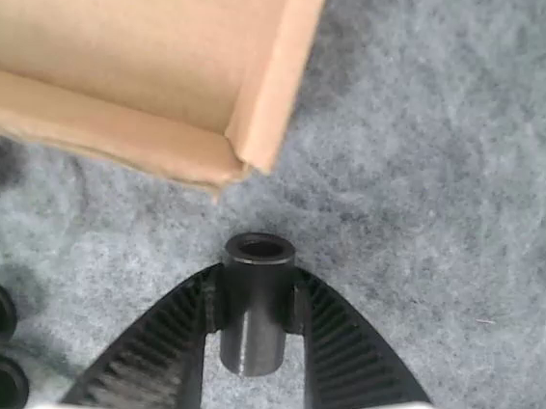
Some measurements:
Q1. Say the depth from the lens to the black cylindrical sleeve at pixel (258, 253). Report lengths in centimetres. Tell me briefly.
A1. Roughly 11.7 cm.

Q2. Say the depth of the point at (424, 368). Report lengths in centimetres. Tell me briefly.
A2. The depth is 13.2 cm.

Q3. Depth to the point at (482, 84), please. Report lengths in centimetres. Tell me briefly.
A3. 11.5 cm.

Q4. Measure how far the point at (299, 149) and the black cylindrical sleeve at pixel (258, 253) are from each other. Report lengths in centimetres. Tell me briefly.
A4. 3.0 cm

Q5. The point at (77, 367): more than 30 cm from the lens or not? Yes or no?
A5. no

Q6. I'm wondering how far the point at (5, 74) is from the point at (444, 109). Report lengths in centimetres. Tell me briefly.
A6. ~11.0 cm

